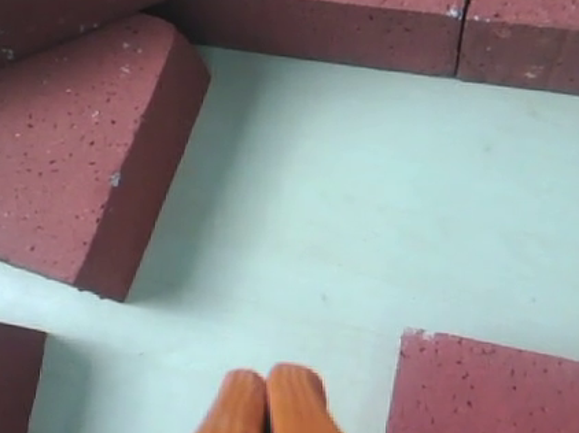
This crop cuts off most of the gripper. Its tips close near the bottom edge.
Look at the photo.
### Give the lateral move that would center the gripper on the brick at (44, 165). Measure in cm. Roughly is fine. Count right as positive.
-9

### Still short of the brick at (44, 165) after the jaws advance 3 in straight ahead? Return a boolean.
True

